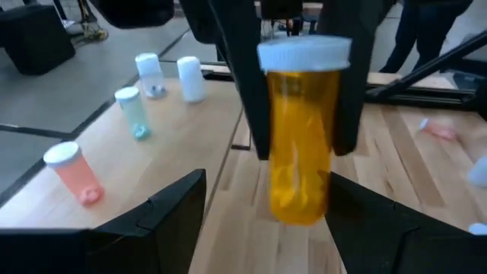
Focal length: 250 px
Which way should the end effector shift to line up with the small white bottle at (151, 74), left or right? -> left
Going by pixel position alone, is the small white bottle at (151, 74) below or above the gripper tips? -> above
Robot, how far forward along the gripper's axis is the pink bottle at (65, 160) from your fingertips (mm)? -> roughly 84 mm
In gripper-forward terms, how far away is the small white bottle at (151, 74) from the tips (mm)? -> roughly 284 mm
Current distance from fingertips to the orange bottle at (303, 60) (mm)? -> roughly 57 mm
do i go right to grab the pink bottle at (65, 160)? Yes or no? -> no
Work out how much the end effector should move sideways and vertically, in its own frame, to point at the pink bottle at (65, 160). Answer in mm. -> 158 mm left, 29 mm down
